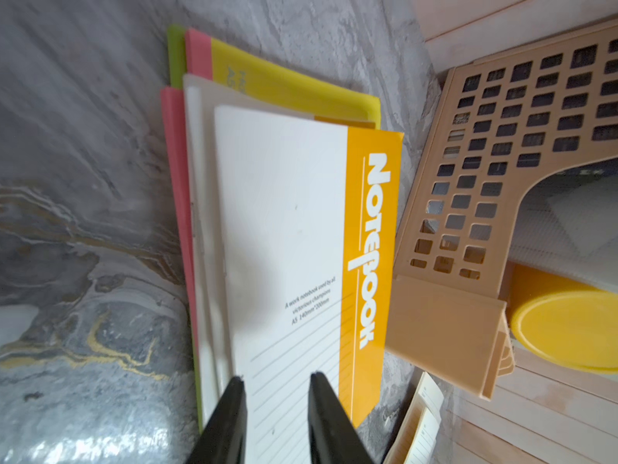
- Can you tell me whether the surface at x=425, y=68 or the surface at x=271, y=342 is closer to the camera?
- The surface at x=271, y=342.
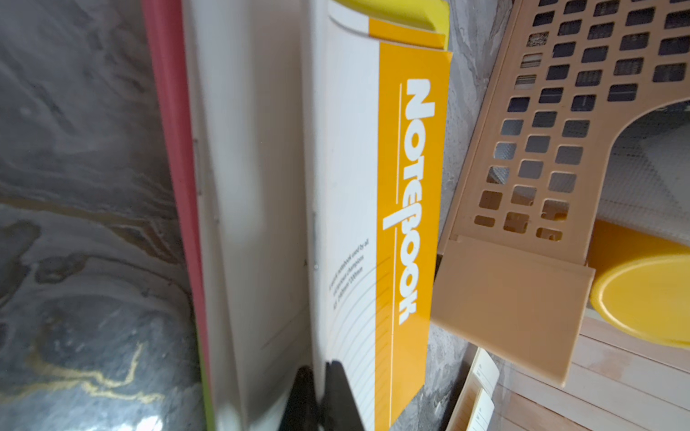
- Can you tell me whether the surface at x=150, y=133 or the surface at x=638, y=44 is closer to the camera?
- The surface at x=150, y=133.
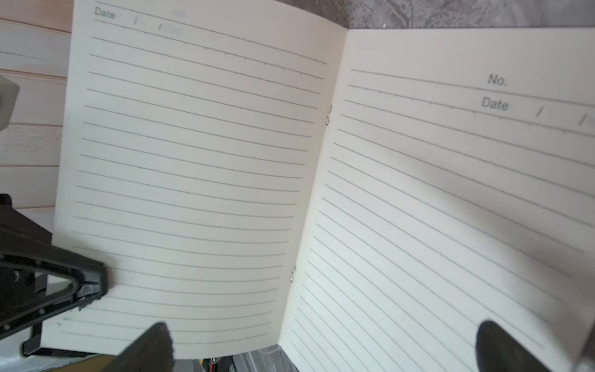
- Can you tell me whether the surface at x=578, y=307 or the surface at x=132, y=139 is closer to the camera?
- The surface at x=578, y=307.
